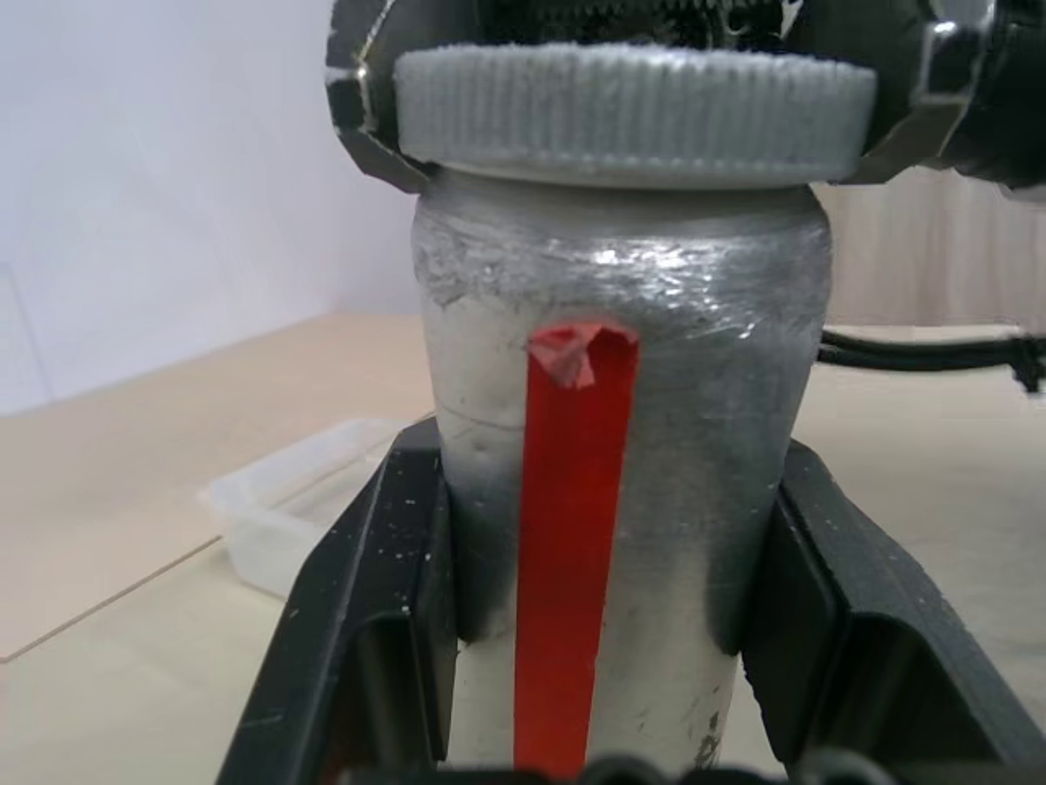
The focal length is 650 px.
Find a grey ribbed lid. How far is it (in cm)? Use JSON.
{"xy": [742, 139], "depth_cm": 5.3}
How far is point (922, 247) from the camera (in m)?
0.845
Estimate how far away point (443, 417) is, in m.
0.070
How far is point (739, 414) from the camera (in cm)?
6.2
